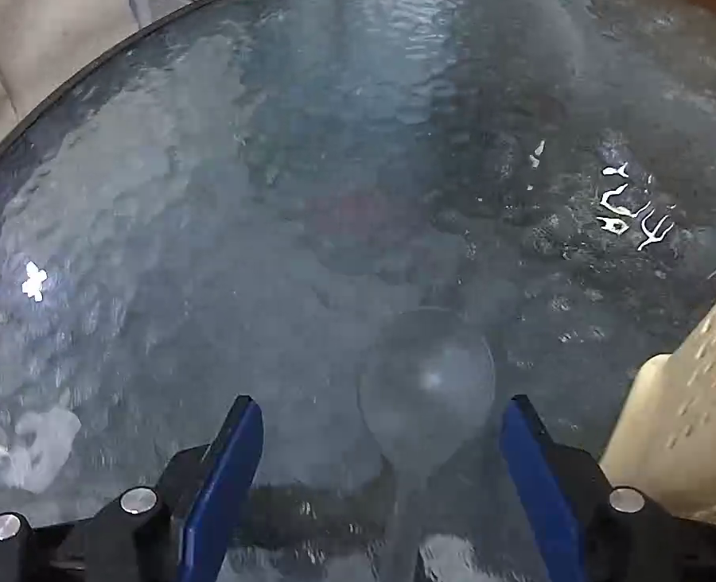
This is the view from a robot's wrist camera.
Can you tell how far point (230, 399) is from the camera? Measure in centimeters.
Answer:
Around 13.4 cm.
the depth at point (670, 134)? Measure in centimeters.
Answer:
Roughly 20.1 cm from the viewpoint.
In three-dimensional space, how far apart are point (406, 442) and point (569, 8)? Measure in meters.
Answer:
Around 0.315 m.
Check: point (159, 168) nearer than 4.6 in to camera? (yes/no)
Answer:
No
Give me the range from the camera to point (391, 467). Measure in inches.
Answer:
Estimated at 4.8 in.
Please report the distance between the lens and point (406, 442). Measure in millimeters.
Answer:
126 mm from the camera.
